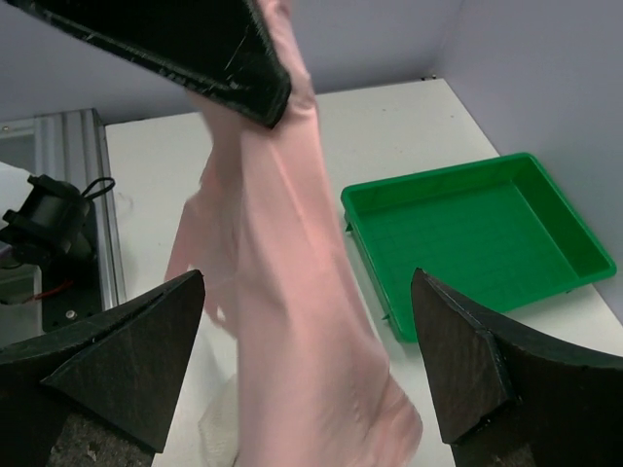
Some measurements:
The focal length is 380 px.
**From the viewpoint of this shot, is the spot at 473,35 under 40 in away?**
yes

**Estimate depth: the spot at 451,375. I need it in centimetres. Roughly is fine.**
roughly 10 cm

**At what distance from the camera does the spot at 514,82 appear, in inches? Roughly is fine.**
roughly 27 in

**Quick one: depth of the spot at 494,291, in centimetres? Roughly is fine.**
roughly 59 cm

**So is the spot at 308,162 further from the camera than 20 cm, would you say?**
no

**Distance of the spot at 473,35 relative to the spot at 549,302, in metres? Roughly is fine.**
roughly 0.52 m

